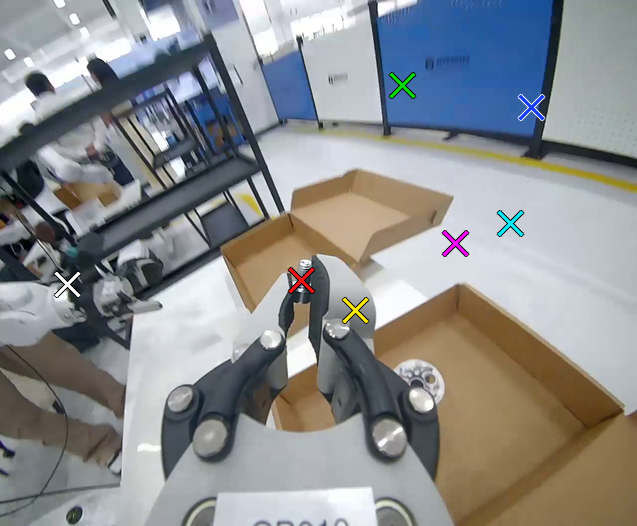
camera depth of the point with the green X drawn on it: 196 centimetres.
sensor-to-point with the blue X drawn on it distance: 130 centimetres.
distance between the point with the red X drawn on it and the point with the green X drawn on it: 250 centimetres.
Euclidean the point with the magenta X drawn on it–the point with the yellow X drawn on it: 132 centimetres.
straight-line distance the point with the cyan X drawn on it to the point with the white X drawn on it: 166 centimetres.
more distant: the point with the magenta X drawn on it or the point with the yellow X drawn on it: The point with the magenta X drawn on it.
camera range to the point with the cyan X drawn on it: 118 centimetres.
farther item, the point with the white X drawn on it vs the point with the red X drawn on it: The point with the white X drawn on it.
